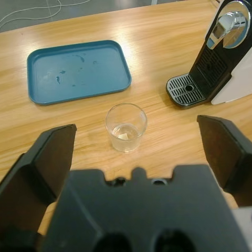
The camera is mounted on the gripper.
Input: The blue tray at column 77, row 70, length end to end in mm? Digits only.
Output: 244
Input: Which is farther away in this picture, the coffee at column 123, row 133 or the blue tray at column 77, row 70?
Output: blue tray
